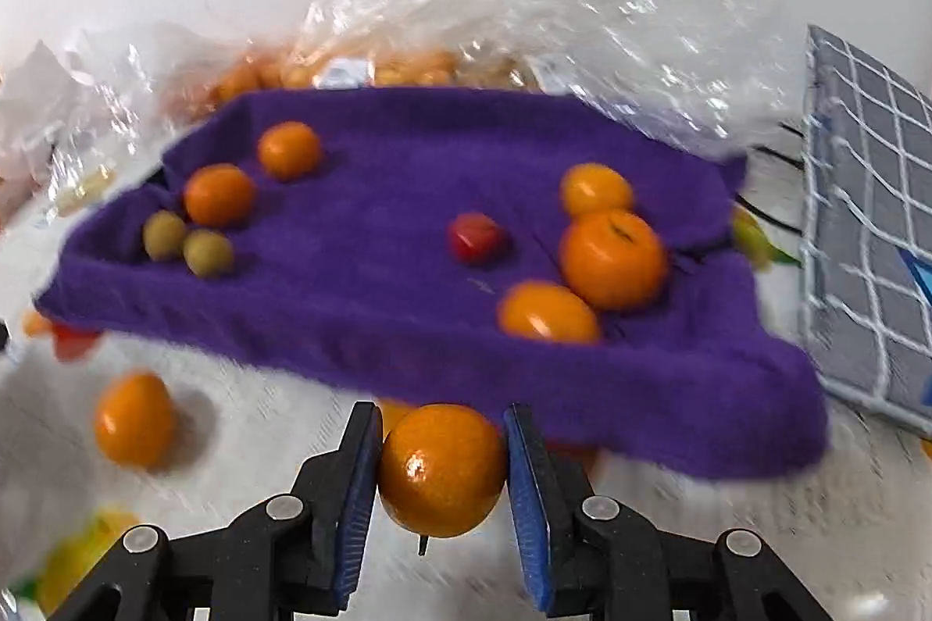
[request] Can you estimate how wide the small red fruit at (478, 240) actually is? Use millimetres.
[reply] 26
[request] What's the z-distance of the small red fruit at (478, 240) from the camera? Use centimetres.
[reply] 21.1
